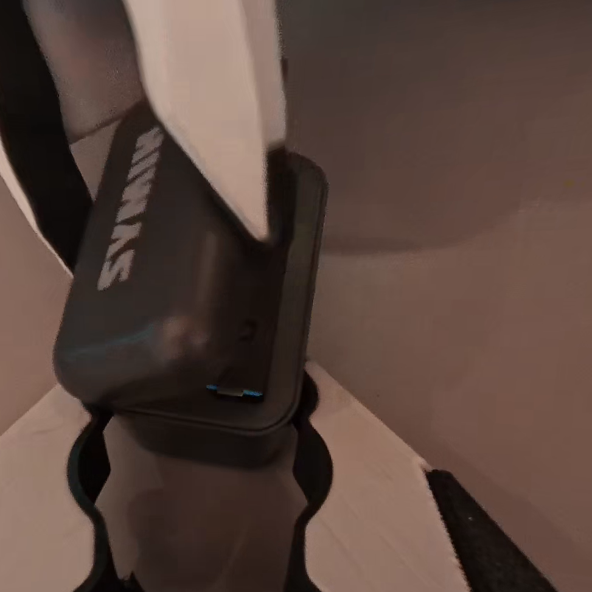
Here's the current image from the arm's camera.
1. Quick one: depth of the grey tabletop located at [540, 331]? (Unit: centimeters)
17.9
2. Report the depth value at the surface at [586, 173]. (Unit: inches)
8.4
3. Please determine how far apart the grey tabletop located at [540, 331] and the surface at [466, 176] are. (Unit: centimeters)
6.4
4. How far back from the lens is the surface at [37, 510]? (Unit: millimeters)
70
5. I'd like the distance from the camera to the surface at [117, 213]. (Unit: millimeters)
101
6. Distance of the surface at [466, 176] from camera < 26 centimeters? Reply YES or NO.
YES.
